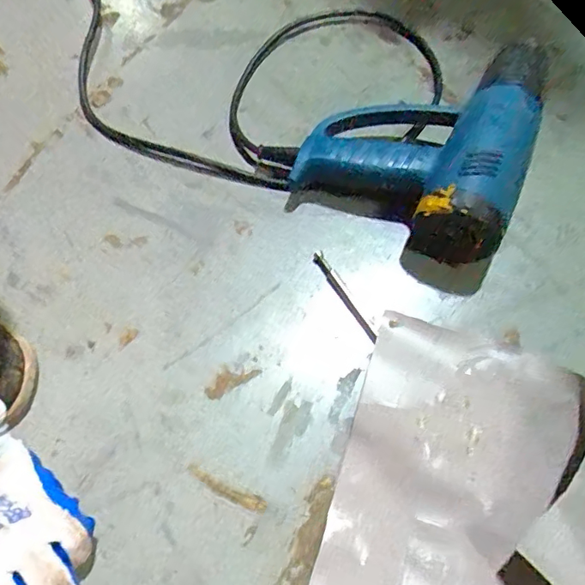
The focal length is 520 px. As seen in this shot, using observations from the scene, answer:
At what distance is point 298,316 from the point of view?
42.9 centimetres

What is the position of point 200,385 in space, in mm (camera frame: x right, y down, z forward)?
(-72, 73, 407)

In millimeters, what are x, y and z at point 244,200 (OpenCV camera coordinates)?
(-44, -86, 483)

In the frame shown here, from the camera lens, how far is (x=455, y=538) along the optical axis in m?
0.35

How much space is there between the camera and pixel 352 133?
0.49 metres

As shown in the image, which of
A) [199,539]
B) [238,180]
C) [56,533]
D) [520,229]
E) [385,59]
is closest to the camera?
[56,533]

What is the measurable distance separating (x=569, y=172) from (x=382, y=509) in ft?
1.12

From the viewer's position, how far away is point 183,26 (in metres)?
0.61

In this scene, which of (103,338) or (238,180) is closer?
(103,338)

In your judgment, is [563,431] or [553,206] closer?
[563,431]

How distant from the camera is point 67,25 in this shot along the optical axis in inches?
23.06

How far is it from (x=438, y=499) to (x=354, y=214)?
0.25 meters

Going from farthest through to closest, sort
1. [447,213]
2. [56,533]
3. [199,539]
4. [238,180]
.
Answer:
[238,180], [447,213], [199,539], [56,533]

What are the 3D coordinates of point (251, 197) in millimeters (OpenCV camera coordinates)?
(-38, -89, 485)

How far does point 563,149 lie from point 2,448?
51.4 cm

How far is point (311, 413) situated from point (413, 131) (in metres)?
0.29

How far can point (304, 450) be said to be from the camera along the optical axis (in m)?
0.39

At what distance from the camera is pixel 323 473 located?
37.9 centimetres

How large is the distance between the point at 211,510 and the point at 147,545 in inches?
1.85

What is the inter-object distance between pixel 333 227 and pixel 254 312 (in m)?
0.11

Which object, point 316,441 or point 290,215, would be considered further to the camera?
point 290,215

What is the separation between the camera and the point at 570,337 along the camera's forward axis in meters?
0.41

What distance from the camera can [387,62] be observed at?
553mm
